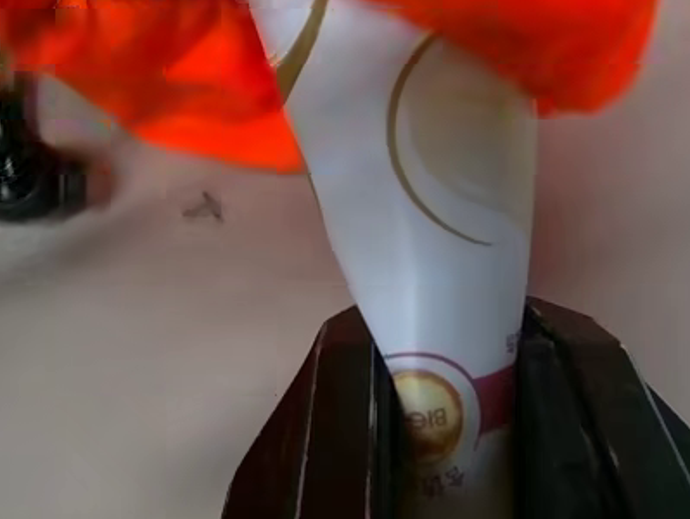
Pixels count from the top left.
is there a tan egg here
No.

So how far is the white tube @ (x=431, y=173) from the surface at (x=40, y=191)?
0.097 m.

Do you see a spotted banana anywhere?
No.

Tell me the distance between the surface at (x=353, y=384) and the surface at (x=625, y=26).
0.047 m.

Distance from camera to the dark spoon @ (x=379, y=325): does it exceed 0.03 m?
Dark spoon not found.

